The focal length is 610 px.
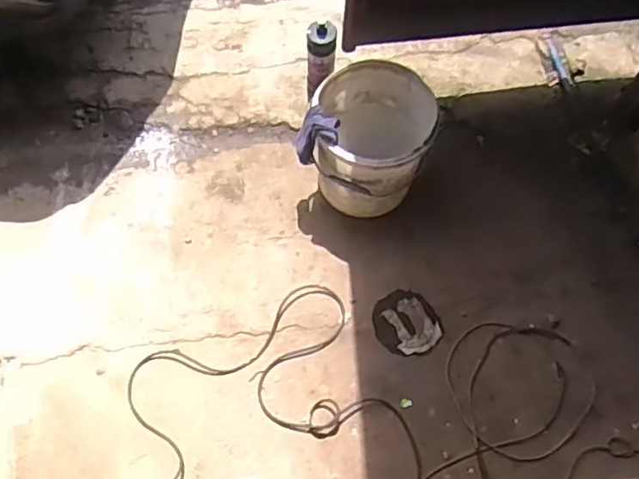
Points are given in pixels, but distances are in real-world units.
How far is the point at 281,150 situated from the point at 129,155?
44.5 cm

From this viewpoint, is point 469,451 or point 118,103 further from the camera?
point 118,103

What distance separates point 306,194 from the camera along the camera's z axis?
1683 mm

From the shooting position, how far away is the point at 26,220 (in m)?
1.630

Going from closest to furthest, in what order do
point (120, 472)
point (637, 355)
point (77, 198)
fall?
point (120, 472), point (637, 355), point (77, 198)

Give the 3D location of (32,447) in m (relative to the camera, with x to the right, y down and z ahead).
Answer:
(-0.677, 0.490, 1.385)

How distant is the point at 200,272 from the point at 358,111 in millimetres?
596

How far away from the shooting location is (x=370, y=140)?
1.644 m

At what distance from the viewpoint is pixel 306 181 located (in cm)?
170.6

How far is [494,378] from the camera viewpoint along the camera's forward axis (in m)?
1.476

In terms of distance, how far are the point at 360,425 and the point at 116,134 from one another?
3.565 feet

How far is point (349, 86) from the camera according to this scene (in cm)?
155.6

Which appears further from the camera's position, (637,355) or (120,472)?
(637,355)

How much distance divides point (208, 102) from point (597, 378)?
127.6 centimetres

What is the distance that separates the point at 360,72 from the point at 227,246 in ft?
1.851

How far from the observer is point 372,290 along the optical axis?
156.1 centimetres

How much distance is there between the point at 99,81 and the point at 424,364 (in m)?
1.247

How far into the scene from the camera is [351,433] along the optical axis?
4.637 ft

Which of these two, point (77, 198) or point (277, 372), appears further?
point (77, 198)

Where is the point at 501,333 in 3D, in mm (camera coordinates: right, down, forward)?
(449, 233, 1522)

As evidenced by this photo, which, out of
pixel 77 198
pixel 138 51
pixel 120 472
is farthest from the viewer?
pixel 138 51

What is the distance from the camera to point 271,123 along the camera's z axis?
177.9 cm

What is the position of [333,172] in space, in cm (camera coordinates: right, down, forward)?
(3.3, -16.4, 148.5)
